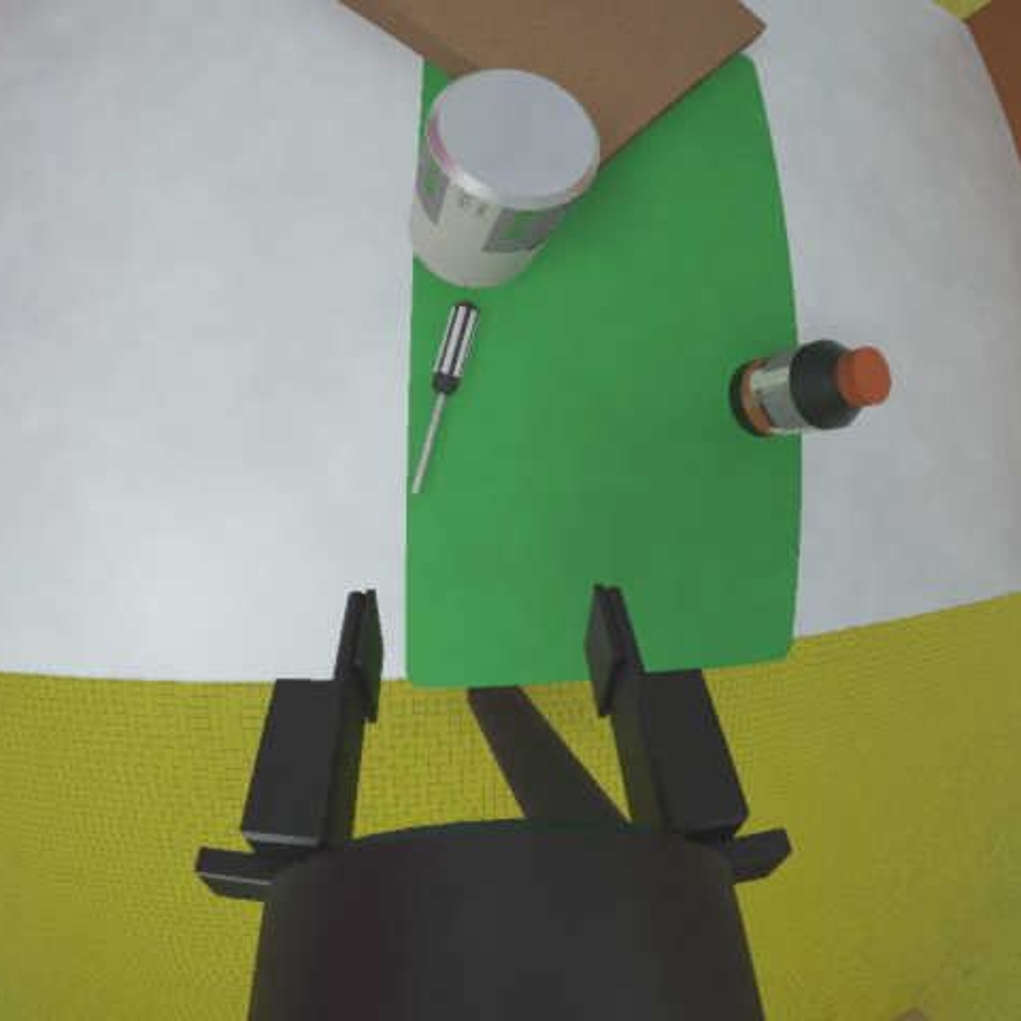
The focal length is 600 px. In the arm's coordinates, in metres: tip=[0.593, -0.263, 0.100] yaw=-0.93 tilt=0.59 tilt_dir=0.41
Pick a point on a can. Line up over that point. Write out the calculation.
Can: at (498, 175)
Where the gripper would land: (422, 549)
Offset right in the picture ≈ 0.022 m
Offset up in the picture ≈ 0.155 m
Picture right, in the arm's axes = (cos(yaw), sin(yaw)) = (cos(-0.93), sin(-0.93)) = (0.598, -0.802)
Picture up, in the arm's axes = (-sin(yaw), cos(yaw)) = (0.802, 0.598)
Move = offset right × picture right + offset up × picture up = 0.022 × (0.598, -0.802) + 0.155 × (0.802, 0.598) = (0.137, 0.075) m
New position = tip + move = (0.593, -0.263) + (0.137, 0.075) = (0.730, -0.188) m
Distance to move = √(0.137² + 0.075²) = 0.156 m
Lined up before the move (within 0.02 m)? 0.156 ≥ 0.02, so no
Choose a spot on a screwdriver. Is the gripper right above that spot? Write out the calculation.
Screwdriver: at (449, 371)
Where the gripper would land: (422, 549)
Offset right in the picture ≈ 0.014 m
Offset up in the picture ≈ 0.093 m
Picture right, in the arm's axes = (cos(yaw), sin(yaw)) = (cos(-0.93), sin(-0.93)) = (0.598, -0.802)
Picture up, in the arm's axes = (-sin(yaw), cos(yaw)) = (0.802, 0.598)
Move = offset right × picture right + offset up × picture up = 0.014 × (0.598, -0.802) + 0.093 × (0.802, 0.598) = (0.083, 0.044) m
New position = tip + move = (0.593, -0.263) + (0.083, 0.044) = (0.676, -0.219) m
Distance to move = √(0.083² + 0.044²) = 0.094 m
Lined up (within 0.02 m)? 0.094 ≥ 0.02, so no
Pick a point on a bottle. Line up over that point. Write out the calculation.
Bottle: at (807, 388)
Where the gripper would land: (422, 549)
Offset right in the picture ≈ 0.194 m
Offset up in the picture ≈ 0.083 m
Picture right, in the arm's axes = (cos(yaw), sin(yaw)) = (cos(-0.93), sin(-0.93)) = (0.598, -0.802)
Picture up, in the arm's axes = (-sin(yaw), cos(yaw)) = (0.802, 0.598)
Move = offset right × picture right + offset up × picture up = 0.194 × (0.598, -0.802) + 0.083 × (0.802, 0.598) = (0.183, -0.106) m
New position = tip + move = (0.593, -0.263) + (0.183, -0.106) = (0.776, -0.369) m
Distance to move = √(0.183² + (-0.106)²) = 0.211 m
Lined up before the move (within 0.02 m)? 0.211 ≥ 0.02, so no
